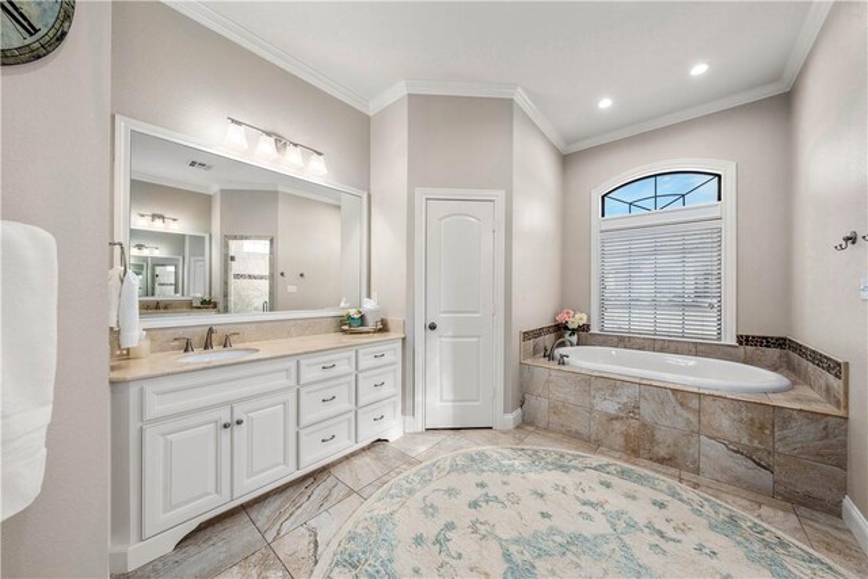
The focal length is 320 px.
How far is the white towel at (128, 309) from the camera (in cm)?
152.0
